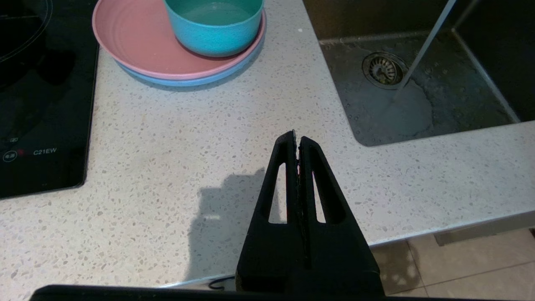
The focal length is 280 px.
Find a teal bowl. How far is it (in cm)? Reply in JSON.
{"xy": [225, 17], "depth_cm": 35.8}
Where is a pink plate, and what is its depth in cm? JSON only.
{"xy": [132, 30], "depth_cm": 34.1}
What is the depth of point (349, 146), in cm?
31.6
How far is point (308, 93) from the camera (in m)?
0.34
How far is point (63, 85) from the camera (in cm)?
31.8
